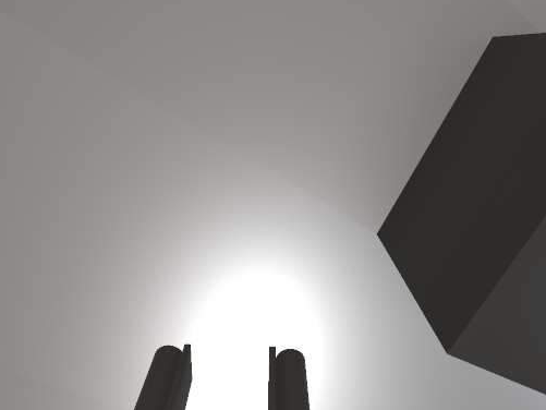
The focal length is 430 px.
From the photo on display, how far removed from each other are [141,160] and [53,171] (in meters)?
0.038

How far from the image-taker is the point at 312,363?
0.217 meters

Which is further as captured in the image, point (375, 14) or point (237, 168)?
point (237, 168)

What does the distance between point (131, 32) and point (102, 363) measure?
0.159 m

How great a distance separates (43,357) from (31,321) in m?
0.021

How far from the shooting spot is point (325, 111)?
17.5 cm

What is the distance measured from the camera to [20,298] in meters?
0.204

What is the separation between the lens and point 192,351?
21.4 centimetres

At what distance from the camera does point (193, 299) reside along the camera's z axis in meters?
0.204

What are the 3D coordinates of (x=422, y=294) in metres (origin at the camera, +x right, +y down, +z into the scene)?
(0.048, 0.029, 0.139)

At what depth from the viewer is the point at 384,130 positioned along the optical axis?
17.8 centimetres

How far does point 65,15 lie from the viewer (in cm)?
16.2

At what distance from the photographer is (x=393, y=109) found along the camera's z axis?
0.175 m

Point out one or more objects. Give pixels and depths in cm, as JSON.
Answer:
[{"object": "block", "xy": [522, 218], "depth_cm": 11.1}]

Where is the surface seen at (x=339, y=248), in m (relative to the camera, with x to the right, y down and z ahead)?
(0.030, 0.020, 0.196)

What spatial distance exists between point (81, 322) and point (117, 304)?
2.1cm
